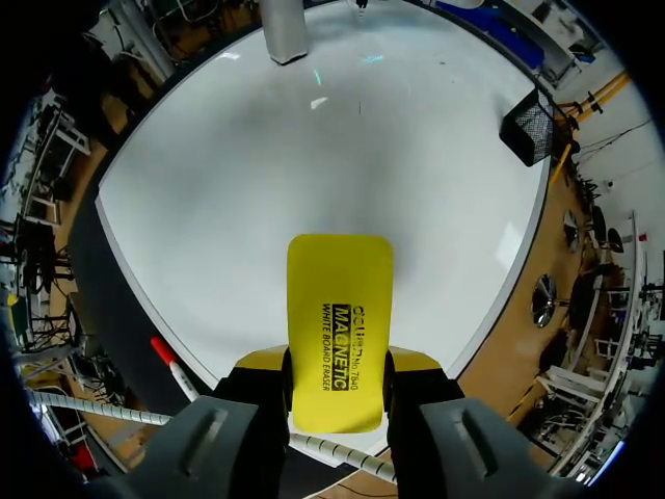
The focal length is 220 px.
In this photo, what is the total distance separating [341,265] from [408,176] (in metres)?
0.159

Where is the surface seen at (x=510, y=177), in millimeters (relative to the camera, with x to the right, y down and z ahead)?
(233, -104, 214)

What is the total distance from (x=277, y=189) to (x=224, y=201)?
5.8 cm

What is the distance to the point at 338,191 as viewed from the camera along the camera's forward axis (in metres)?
0.202

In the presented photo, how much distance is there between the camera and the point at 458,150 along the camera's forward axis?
0.699ft

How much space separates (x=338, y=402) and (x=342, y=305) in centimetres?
4.9

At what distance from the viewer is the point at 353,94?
215 mm

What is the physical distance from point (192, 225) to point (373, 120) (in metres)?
0.229

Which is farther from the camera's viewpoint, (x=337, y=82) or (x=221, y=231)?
(x=337, y=82)

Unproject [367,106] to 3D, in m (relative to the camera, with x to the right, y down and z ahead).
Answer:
(0.034, -0.174, 0.214)

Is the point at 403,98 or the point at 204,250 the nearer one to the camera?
the point at 204,250

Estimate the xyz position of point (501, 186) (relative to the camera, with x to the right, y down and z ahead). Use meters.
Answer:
(0.207, -0.086, 0.212)

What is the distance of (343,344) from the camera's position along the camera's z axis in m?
0.089

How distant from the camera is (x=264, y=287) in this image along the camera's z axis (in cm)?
19.1

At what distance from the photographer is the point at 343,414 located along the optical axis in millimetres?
86

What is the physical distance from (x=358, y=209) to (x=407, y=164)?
75 mm

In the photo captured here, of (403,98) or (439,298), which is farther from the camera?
(403,98)

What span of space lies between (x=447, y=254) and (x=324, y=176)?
14.4cm

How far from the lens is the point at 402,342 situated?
0.190 meters

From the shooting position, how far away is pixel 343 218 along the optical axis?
200mm

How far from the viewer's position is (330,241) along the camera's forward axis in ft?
0.304
